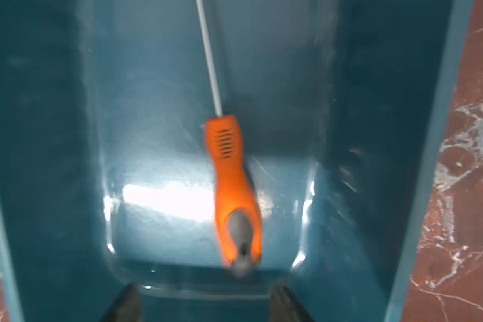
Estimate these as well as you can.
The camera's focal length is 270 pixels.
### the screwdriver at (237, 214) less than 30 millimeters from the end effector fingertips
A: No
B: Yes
A

